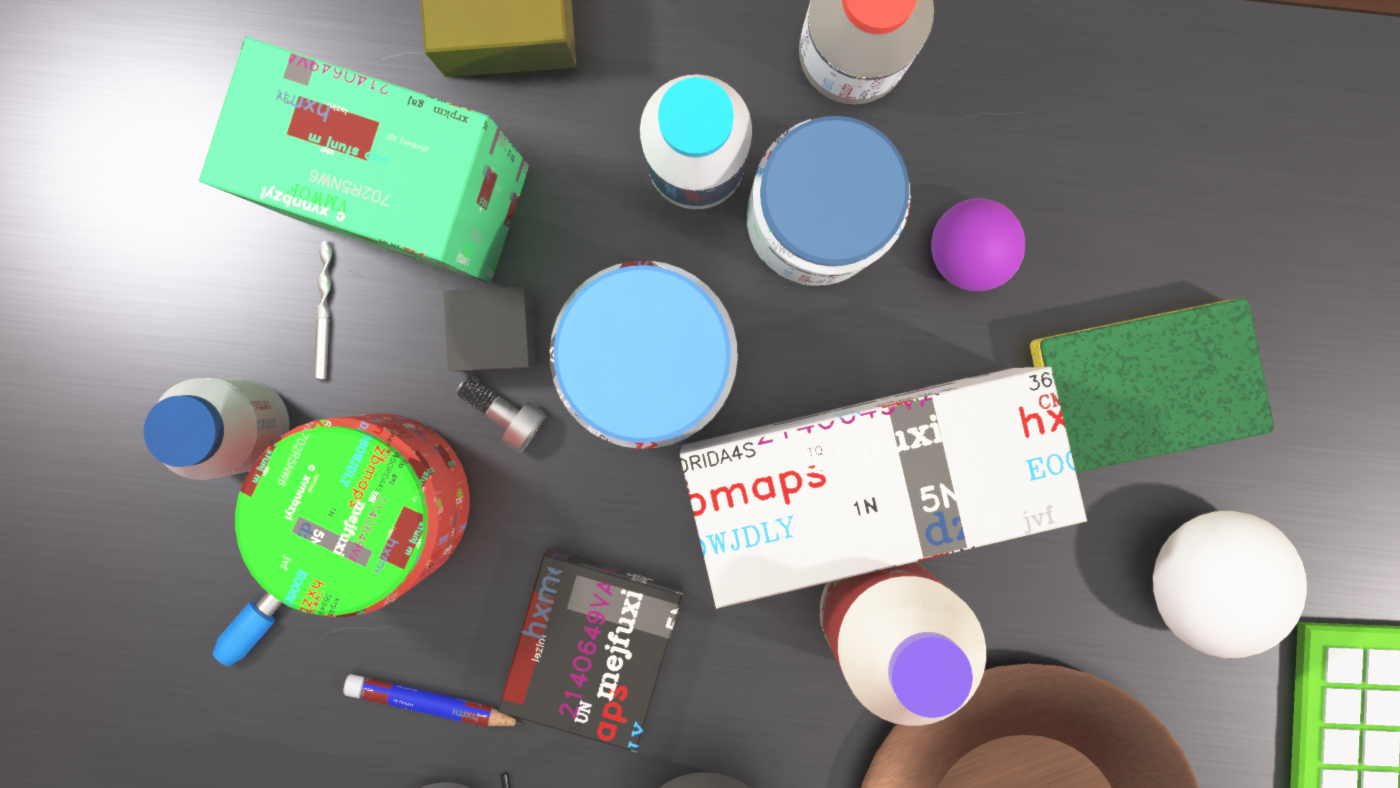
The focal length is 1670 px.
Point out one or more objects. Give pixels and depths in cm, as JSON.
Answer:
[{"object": "box", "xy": [882, 483], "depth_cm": 69.6}, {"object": "bolt", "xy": [503, 413], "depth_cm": 77.6}]

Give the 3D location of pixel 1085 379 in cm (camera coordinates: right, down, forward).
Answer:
(17.6, -0.7, 76.3)

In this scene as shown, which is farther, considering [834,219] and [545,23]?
[545,23]

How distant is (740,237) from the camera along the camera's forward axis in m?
0.792

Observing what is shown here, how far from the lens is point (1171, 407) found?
764 millimetres

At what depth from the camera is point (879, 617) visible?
657 millimetres

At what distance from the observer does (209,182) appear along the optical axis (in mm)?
639

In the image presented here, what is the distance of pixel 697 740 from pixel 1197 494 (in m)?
0.265

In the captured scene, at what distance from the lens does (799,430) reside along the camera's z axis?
2.283 feet

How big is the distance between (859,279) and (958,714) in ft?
0.688

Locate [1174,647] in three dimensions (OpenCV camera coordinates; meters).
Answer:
(0.226, 0.121, 0.794)

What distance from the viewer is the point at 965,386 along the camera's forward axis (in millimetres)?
702

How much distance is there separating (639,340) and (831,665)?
202mm

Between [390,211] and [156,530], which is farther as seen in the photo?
[156,530]

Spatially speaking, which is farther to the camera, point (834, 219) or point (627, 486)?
point (627, 486)

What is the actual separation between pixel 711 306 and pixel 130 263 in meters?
0.294

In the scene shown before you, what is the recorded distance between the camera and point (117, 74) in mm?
791

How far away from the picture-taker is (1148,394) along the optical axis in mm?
763
